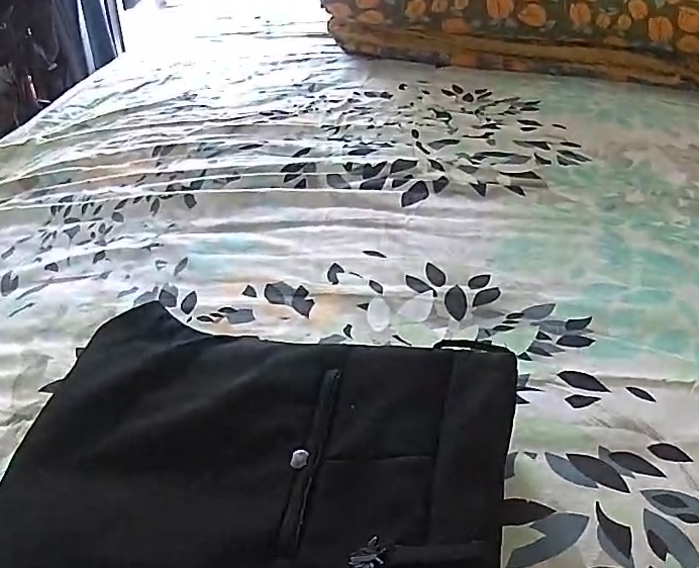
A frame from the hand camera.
Operator: What's the depth of the surface at x=272, y=444 in this frame? Use a full sentence.
Robot: The photo places the surface at x=272, y=444 at a depth of 339 millimeters.
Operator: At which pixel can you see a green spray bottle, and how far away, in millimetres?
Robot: I'd need a view that shows the green spray bottle, and this one doesn't.
Operator: For this image, determine the depth of the surface at x=373, y=95. Use a full sentence.
Robot: The z-distance from the camera to the surface at x=373, y=95 is 1012 millimeters.
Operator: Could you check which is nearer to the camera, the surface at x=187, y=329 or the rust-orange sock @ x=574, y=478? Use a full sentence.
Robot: I'd need a view that shows the rust-orange sock, and this one doesn't.
Operator: Estimate the camera's range to the orange-flowered pillow @ x=561, y=5. Use a full sentence.
Robot: The orange-flowered pillow @ x=561, y=5 is at a depth of 1003 millimeters.
